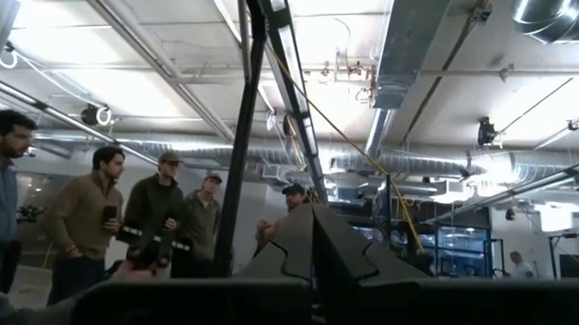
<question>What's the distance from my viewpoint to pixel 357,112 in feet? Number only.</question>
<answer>12.3</answer>
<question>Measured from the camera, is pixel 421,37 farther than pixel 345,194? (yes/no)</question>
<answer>no</answer>
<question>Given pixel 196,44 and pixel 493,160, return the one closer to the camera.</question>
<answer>pixel 196,44</answer>
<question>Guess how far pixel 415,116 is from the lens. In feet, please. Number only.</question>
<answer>12.7</answer>
